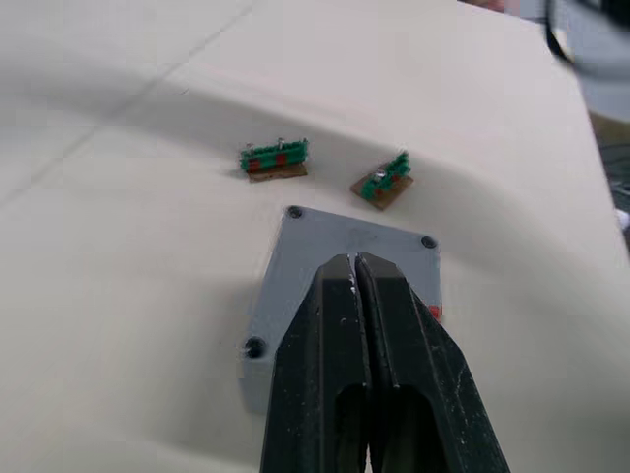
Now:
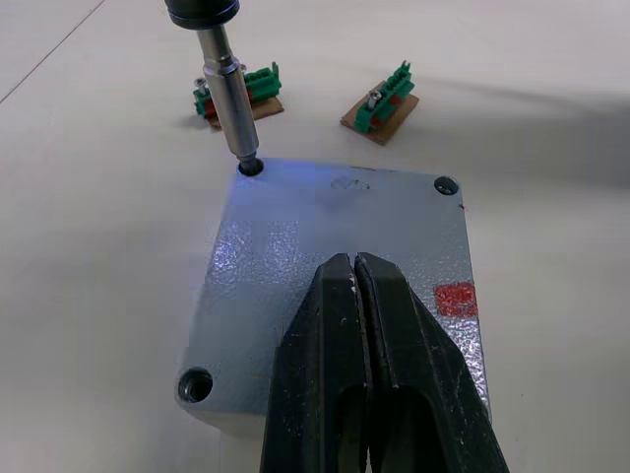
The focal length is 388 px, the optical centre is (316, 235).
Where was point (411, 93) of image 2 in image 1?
[408, 175]
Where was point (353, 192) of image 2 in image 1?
[363, 235]
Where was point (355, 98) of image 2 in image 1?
[363, 173]
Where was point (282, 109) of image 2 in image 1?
[306, 173]
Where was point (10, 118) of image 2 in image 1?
[92, 150]
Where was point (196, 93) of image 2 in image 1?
[243, 153]
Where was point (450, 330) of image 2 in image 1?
hidden
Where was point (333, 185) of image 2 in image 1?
[349, 229]
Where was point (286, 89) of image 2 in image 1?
[310, 158]
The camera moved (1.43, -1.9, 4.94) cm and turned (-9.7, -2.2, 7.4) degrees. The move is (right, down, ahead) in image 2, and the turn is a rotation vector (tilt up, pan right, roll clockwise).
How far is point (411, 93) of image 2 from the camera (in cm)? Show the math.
In image 1: (408, 175)
Lens distortion: small
Without the rotation = (408, 175) rotated by (9.7, 2.2, -7.4) degrees = (415, 91)
Disparity in x = 415 - 411 = 4 px, too small to triangulate
Depth by eye ≈ 24.1 cm
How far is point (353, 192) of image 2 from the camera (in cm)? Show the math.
In image 1: (363, 235)
Lens distortion: small
Without the rotation = (363, 235) rotated by (9.7, 2.2, -7.4) degrees = (374, 161)
Disparity in y = 161 - 192 = -31 px
Pixels from centre = 161 - 235 = -74 px
Depth = (focal length × move down - pixels from centre × move ahead) / disparity = (388 × (-1.9) - (-74) × 4.94) / (-31) = (-737.2 - (-365.56)) / (-31) = -371.64 / (-31) = 12.0 cm
